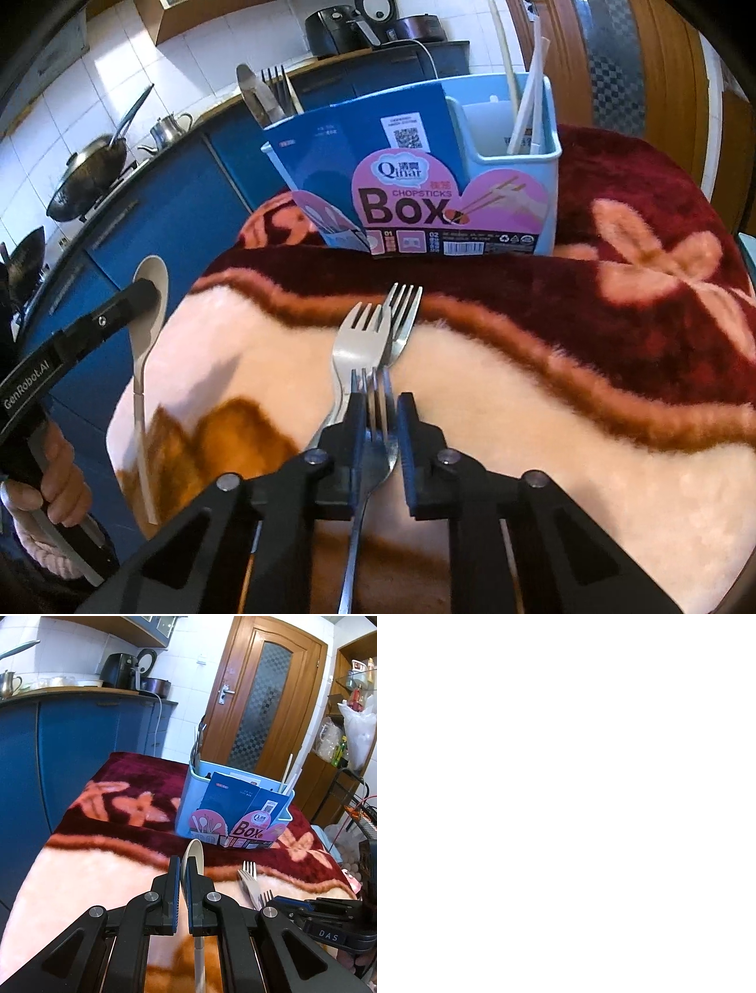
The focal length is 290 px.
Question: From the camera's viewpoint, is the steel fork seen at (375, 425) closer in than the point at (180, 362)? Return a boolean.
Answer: true

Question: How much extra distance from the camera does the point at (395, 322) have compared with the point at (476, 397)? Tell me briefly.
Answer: 0.036 metres farther.

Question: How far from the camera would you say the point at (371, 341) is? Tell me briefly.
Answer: Its depth is about 0.146 metres.

